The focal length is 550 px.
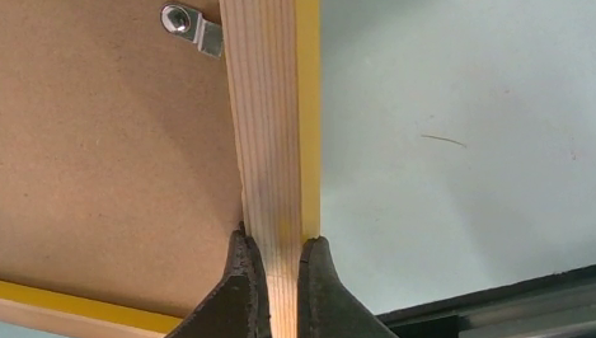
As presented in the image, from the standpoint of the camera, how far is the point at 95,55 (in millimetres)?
133

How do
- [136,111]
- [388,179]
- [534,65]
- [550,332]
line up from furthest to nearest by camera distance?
[550,332] → [388,179] → [534,65] → [136,111]

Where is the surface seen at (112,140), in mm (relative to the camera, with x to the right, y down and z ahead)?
(-50, -8, 146)

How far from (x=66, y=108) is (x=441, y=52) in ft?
0.35

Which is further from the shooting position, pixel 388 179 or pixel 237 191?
pixel 388 179

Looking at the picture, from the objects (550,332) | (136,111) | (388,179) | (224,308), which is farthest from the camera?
(550,332)

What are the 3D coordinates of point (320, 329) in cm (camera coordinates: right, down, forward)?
(0.3, 2.4, 8.3)

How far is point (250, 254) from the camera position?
0.12 meters

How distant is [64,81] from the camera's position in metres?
0.14

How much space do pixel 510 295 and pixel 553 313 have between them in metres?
0.02

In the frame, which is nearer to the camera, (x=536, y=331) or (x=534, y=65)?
(x=534, y=65)

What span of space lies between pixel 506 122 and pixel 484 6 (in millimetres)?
41

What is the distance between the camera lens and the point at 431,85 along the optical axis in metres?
0.17

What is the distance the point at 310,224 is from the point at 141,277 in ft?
0.23

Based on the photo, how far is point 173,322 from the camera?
0.18 meters

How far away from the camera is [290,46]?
10.3 cm

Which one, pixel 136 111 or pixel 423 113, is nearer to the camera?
pixel 136 111

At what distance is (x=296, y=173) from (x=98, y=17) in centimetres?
5.9

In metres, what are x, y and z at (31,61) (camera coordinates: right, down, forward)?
(-0.068, -0.027, 0.139)

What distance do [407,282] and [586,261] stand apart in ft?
0.23

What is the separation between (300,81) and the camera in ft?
0.36

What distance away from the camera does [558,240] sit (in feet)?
0.68

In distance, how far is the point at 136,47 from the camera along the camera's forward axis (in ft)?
0.42
